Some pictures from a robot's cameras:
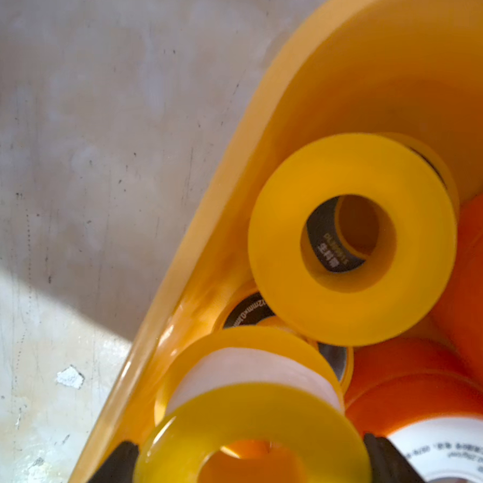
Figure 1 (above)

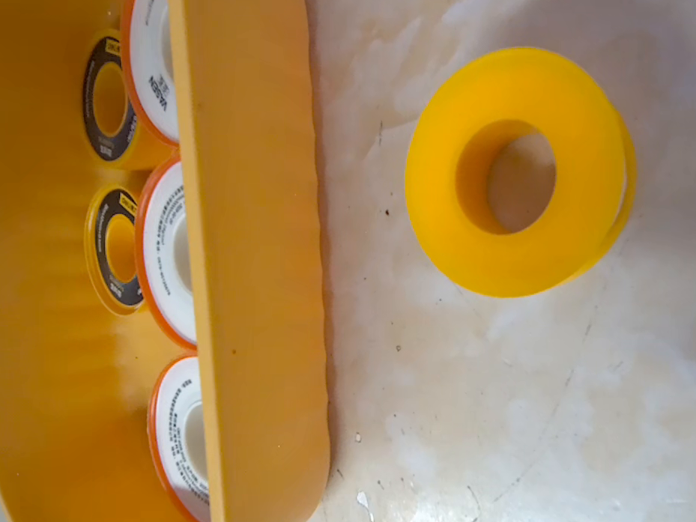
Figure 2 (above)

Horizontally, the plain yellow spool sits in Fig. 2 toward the right.
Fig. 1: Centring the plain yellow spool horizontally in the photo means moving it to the left.
